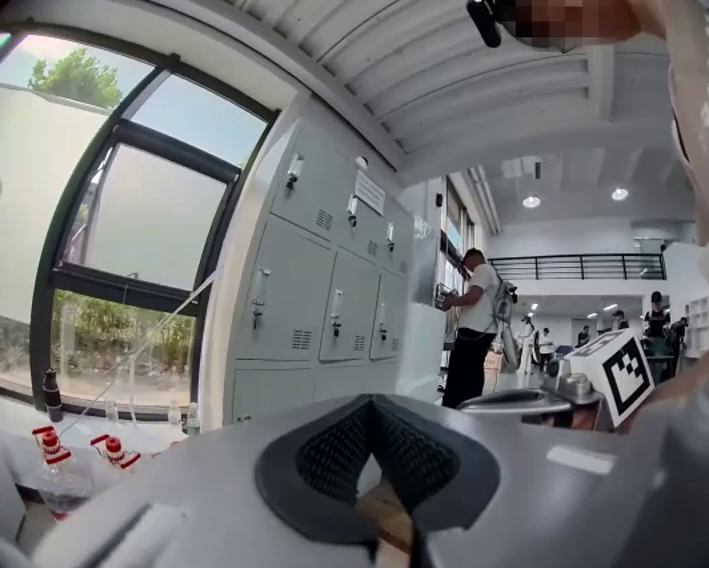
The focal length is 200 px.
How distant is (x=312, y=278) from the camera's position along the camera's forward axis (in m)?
0.715

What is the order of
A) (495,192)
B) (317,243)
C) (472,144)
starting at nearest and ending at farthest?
(317,243) → (472,144) → (495,192)

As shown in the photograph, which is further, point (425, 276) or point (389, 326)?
point (425, 276)

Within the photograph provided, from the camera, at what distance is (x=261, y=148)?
1.191 metres

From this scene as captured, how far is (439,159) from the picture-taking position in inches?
64.98

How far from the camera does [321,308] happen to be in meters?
0.735

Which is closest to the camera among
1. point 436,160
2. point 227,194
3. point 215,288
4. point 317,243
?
point 317,243

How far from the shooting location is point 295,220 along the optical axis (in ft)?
2.203

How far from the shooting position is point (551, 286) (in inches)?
181.26

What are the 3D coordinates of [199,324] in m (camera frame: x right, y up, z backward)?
(-0.869, -0.211, -0.976)

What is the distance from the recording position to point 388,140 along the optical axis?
5.735ft

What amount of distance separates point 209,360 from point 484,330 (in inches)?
76.16

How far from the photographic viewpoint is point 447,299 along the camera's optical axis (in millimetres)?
1715

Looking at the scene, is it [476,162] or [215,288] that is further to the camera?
[476,162]

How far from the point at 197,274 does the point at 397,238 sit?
3.881ft

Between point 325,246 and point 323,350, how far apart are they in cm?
39.0

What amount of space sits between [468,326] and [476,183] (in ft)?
15.886

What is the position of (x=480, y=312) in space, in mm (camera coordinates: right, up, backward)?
(1120, -246, -1581)

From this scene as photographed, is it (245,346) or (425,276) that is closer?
(245,346)

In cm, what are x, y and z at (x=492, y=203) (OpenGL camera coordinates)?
(403.4, 248.5, -502.7)

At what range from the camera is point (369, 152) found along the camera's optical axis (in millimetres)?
1731

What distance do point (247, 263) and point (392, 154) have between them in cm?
187.6

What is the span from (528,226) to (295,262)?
7.948m
